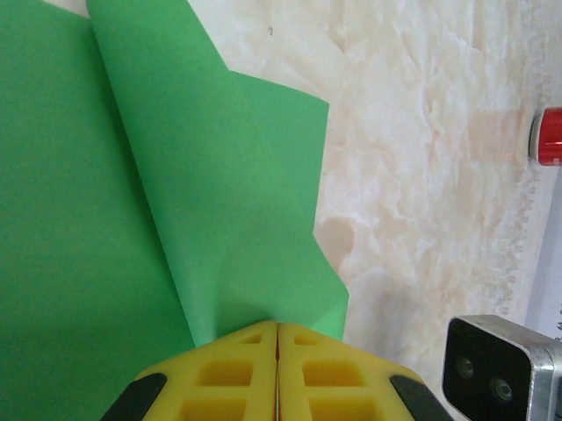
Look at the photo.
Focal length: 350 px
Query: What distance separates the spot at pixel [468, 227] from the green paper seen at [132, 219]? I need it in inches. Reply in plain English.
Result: The spot at pixel [468, 227] and the green paper seen at [132, 219] are 10.3 inches apart.
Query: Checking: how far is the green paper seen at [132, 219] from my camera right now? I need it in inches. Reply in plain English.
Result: The scene depth at the green paper seen at [132, 219] is 3.1 inches.
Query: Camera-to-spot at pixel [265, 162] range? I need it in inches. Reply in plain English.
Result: The range from the camera to the spot at pixel [265, 162] is 3.3 inches.
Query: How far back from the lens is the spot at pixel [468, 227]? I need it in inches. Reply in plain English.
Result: Seen from the camera, the spot at pixel [468, 227] lies at a depth of 10.5 inches.
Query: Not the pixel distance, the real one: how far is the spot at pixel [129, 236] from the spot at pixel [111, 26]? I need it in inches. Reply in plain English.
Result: The vector from the spot at pixel [129, 236] to the spot at pixel [111, 26] has a length of 1.7 inches.
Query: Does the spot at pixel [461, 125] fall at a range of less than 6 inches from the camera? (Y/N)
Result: N.
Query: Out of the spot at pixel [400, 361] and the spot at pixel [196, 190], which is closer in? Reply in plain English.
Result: Comparing the spot at pixel [400, 361] with the spot at pixel [196, 190], the nearer to the camera is the spot at pixel [196, 190].
